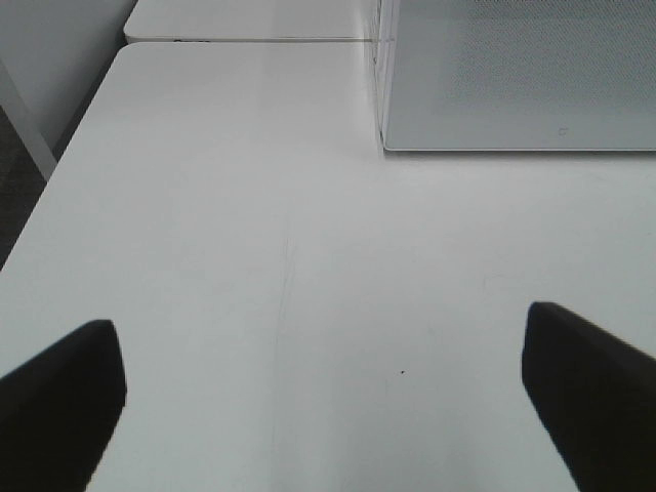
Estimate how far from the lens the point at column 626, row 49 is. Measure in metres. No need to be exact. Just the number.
0.45
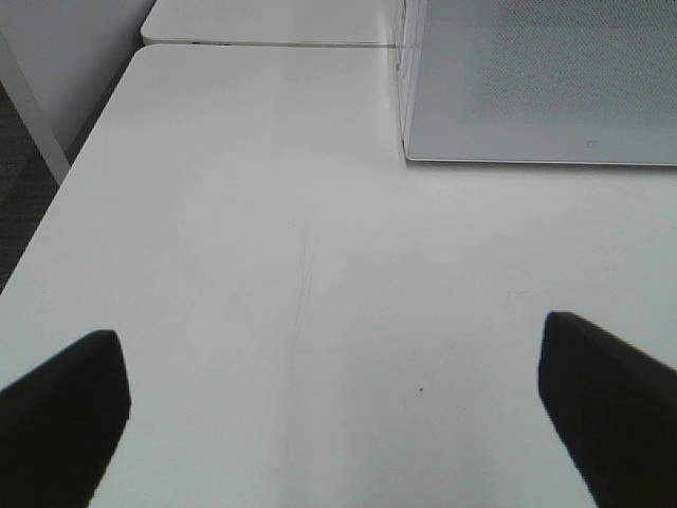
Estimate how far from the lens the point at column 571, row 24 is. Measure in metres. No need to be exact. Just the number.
0.43
